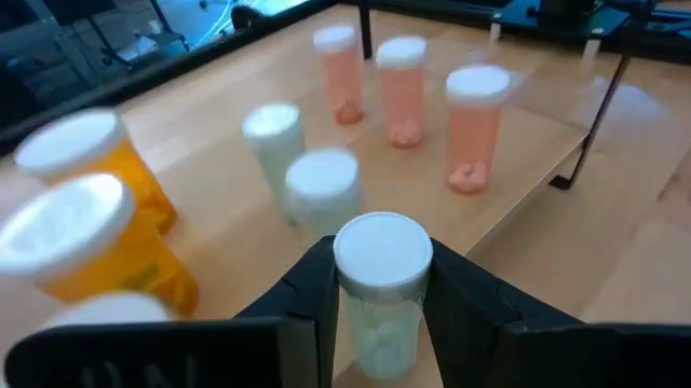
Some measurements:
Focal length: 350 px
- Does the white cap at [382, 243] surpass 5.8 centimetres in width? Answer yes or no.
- No.
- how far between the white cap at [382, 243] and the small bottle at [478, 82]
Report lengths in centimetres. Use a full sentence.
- distance from the white cap at [382, 243] to the small bottle at [478, 82] is roughly 9.9 centimetres
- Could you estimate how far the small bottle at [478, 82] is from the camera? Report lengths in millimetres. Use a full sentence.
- Relative to the camera, the small bottle at [478, 82] sits at a depth of 152 millimetres.
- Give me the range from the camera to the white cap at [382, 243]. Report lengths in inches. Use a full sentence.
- Along the camera's viewing axis, the white cap at [382, 243] is 3.6 inches out.
